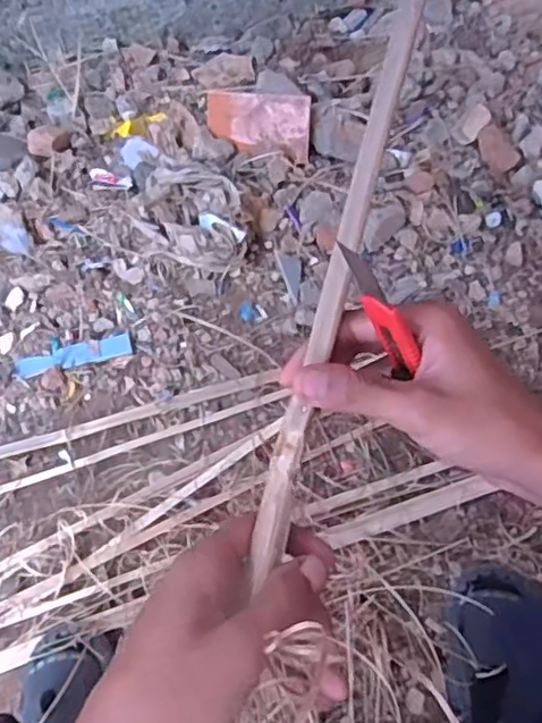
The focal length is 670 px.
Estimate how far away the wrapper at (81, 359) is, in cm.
112.3
